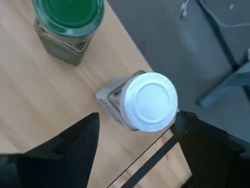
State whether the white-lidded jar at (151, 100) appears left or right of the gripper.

Right

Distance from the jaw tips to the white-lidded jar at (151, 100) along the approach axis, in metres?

Roughly 0.020 metres

